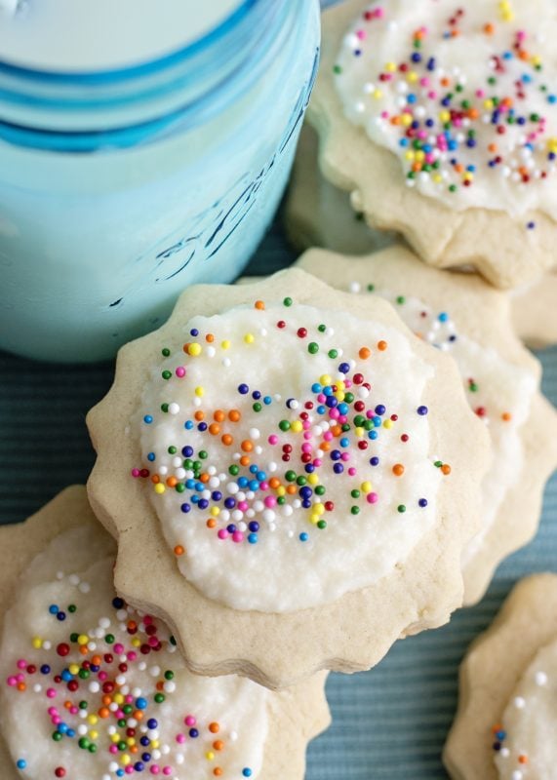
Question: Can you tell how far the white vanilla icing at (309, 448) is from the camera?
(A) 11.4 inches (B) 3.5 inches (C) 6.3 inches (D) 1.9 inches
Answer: A

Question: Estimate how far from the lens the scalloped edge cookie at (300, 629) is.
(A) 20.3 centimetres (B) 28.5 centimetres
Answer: B

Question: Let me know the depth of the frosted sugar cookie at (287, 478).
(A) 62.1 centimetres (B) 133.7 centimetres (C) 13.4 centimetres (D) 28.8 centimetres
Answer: D

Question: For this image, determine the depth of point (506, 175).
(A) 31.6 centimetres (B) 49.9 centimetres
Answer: A

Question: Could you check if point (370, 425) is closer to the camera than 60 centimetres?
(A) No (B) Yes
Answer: B

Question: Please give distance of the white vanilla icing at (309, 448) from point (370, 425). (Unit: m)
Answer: 0.011 metres

